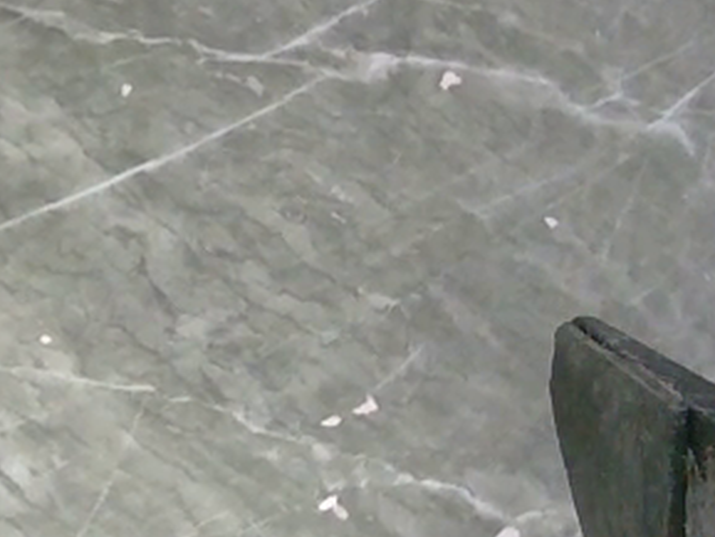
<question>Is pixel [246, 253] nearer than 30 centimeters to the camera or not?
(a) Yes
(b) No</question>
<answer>b</answer>
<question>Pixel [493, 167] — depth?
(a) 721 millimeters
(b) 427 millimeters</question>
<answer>b</answer>
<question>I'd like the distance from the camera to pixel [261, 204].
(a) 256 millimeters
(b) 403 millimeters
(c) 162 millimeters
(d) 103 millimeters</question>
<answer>b</answer>
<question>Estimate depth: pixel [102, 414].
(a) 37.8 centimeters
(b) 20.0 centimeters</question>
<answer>a</answer>
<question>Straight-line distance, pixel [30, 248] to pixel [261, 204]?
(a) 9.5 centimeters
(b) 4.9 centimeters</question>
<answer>a</answer>
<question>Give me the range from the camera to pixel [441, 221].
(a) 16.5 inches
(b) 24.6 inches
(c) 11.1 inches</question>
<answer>a</answer>
